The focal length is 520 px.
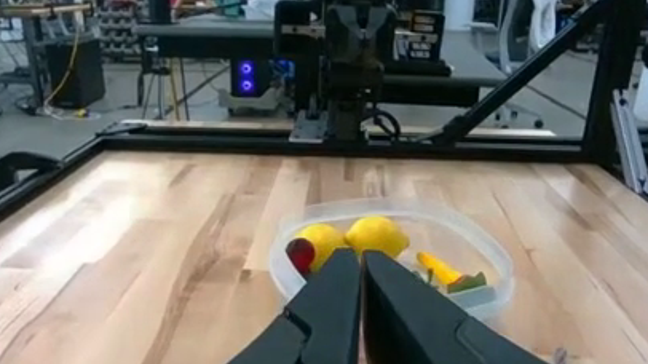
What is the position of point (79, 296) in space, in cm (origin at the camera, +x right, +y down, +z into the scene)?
(-20.5, 9.5, 42.5)

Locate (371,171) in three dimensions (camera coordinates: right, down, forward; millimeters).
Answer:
(66, -15, 733)

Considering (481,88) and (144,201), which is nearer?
(144,201)

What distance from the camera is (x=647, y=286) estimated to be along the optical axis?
1.566ft

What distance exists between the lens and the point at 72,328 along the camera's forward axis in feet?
1.265

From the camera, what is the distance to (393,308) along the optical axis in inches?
3.09

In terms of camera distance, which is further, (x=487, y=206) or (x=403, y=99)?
(x=403, y=99)

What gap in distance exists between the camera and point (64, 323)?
1.277 feet

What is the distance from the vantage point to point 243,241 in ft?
1.730

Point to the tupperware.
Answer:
(391, 254)

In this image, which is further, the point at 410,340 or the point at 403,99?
the point at 403,99

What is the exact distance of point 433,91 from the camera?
107.0 centimetres

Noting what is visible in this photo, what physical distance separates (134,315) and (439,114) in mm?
801

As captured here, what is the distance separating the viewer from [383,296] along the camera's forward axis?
8.3cm

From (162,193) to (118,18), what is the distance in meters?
4.312

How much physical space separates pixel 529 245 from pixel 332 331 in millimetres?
528

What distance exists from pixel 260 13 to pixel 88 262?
0.969 m

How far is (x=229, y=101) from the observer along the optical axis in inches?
135.63
